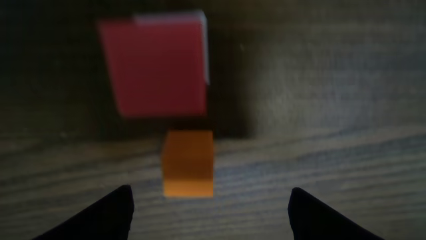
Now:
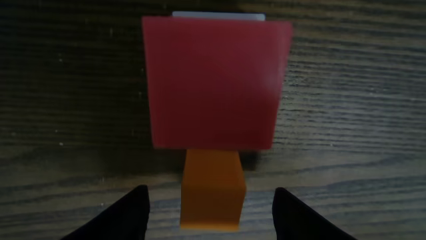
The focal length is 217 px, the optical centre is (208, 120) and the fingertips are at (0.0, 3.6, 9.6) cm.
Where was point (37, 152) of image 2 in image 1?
[45, 142]
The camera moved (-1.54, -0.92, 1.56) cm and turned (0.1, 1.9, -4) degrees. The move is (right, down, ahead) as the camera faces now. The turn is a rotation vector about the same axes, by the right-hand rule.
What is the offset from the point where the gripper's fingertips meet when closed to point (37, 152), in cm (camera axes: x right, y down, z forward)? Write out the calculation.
Match in image 1: (45, 142)
Lens distortion: small
With the camera's turn undone = (45, 142) rotated by (-0.1, -1.9, 4) degrees = (32, 131)
Shift in y = 131 − 152 = -21 px
Pixels from centre = 131 − 120 = 11 px
Depth = (focal length × move down − pixels from centre × move ahead) / shift = (217 × (-0.92) − 11 × 1.56) / (-21) = (-199.64 − 17.16) / (-21) = -216.8 / (-21) = 10.3 cm
Right of the camera = (x − centre x) × depth / focal length = (37 − 208) × 10.3 / 217 = -8.1 cm
Down from the camera = (y − centre y) × depth / focal length = (152 − 120) × 10.3 / 217 = 1.5 cm
From the fingertips = (right, down, depth) − fingertips = (-8.1, 1.5, 10.3) − (0.0, 3.6, 9.6) = (-8.1, -2.1, 0.7) cm
Between the fingers? no
